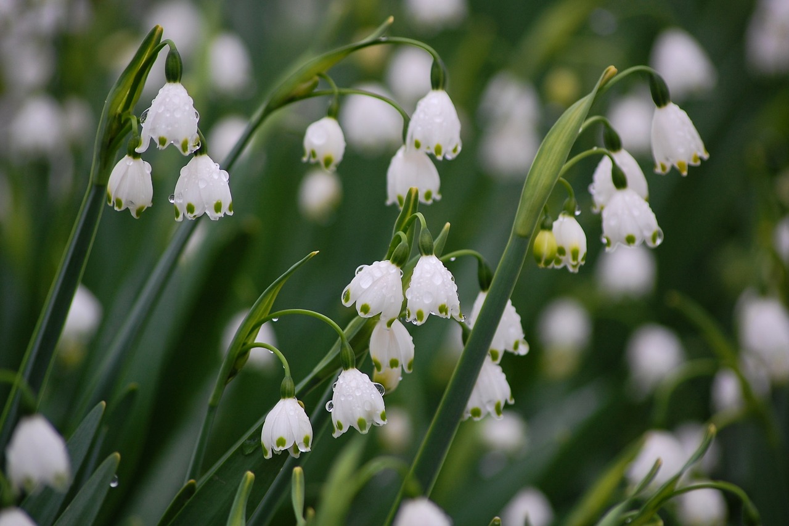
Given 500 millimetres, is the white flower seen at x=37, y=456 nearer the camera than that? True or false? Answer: True
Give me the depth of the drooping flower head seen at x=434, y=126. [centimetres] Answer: 32.2
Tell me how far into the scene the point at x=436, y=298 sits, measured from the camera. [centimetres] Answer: 28.4
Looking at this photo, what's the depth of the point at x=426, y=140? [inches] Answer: 12.7
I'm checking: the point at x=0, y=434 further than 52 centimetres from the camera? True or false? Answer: False
